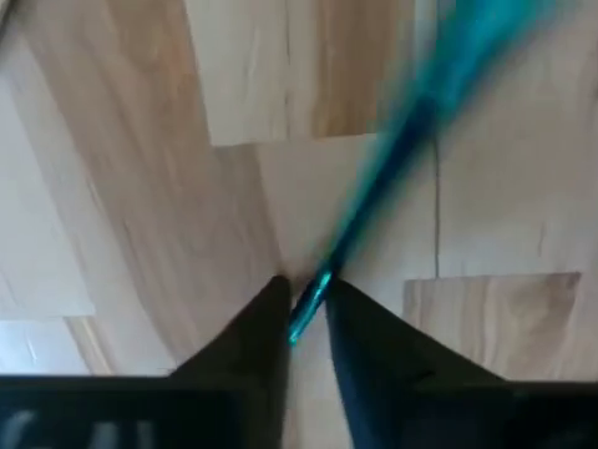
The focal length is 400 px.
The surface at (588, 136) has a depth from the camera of 8.9 cm.
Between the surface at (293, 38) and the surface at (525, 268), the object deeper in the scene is the surface at (525, 268).
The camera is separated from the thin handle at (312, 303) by 10.8 cm.
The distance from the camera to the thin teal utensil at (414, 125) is 8.9 cm.
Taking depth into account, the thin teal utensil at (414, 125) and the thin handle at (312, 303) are 5.2 cm apart.
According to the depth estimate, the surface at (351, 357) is 8.3 cm from the camera.
